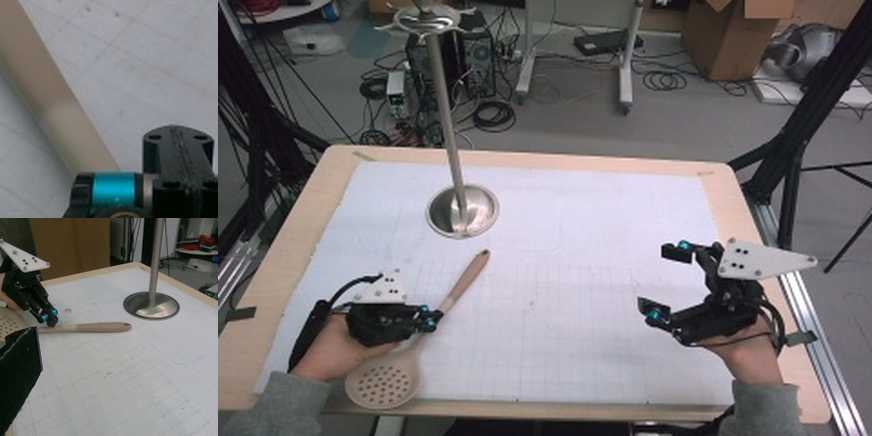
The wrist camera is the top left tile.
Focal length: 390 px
Between the spot at (82, 211) and the slotted spoon @ (25, 71), the nearer to the camera turns out to be the spot at (82, 211).
From where the picture was taken, the spot at (11, 39) is about 160 millimeters away.
Along the optical axis, the spot at (57, 199) lies beyond the spot at (107, 208) by 60 millimeters.
From the lens, the spot at (100, 114) is about 153 millimeters away.
